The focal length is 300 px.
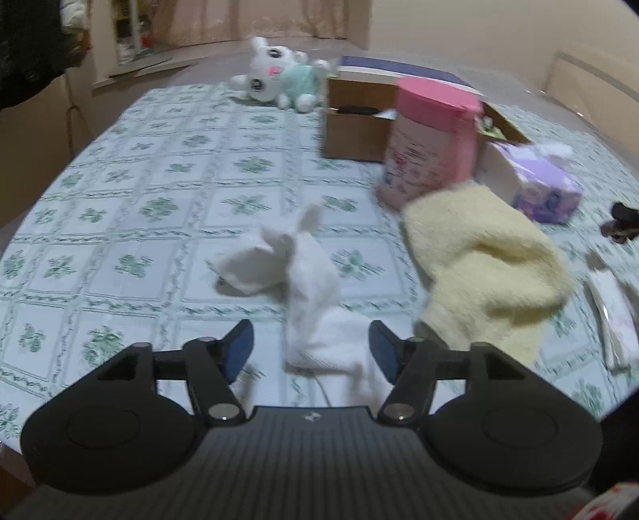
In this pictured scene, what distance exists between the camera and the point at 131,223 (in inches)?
11.40

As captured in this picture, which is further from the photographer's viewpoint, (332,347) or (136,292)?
(136,292)

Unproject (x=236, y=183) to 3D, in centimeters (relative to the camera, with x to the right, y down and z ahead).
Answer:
(-9.0, -8.4, 34.4)

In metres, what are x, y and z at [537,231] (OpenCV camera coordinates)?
(0.206, -0.019, 0.213)

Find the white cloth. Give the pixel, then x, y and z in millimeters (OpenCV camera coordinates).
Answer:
[316, 303], at (3, 33, 195)

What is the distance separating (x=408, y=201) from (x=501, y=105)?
30.11 inches

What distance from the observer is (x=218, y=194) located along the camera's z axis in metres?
0.327

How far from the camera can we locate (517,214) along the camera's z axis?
0.766 feet

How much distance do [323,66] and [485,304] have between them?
50.0 cm

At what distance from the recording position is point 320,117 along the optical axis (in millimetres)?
505

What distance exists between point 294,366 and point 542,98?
175.9cm

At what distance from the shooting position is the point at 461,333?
0.194 m

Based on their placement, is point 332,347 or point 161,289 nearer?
point 332,347

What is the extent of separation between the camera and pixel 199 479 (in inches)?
1.54

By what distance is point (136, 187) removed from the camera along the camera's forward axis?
337mm

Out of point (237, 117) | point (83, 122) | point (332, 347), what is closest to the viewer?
point (332, 347)

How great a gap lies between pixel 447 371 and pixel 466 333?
5.19 inches

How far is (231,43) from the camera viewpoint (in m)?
1.552
